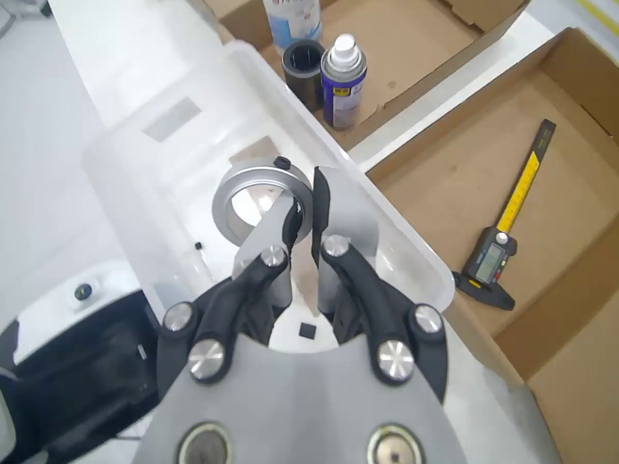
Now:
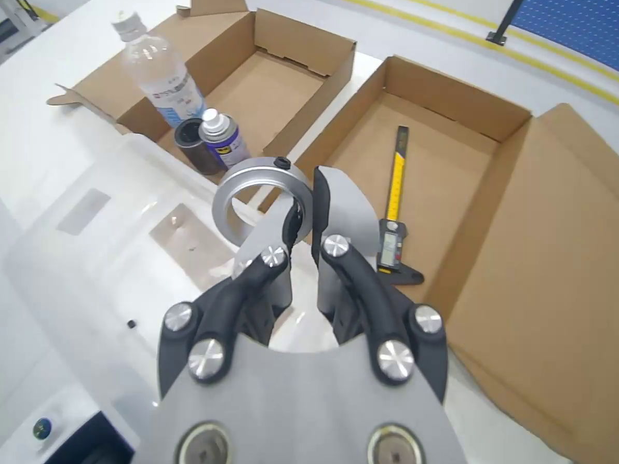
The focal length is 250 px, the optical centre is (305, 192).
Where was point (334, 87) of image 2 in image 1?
[481, 46]
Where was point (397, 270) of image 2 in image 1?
[489, 288]
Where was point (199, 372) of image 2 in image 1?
on the gripper
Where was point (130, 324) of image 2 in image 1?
[197, 245]
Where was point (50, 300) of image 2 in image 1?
[127, 205]
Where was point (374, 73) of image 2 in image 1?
[546, 43]
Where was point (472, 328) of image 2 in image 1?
[561, 383]
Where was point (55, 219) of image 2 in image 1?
[144, 122]
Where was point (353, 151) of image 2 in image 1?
[479, 133]
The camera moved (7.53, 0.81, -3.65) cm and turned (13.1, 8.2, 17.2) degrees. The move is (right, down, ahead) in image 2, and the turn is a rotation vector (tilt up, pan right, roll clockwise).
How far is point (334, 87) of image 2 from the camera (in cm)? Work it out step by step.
In image 1: (481, 46)
Lens distortion: too large to triangulate
Depth by eye ≈ 39.7 cm
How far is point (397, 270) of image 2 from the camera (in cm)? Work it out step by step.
In image 1: (489, 288)
Lens distortion: too large to triangulate
Depth by eye ≈ 28.4 cm
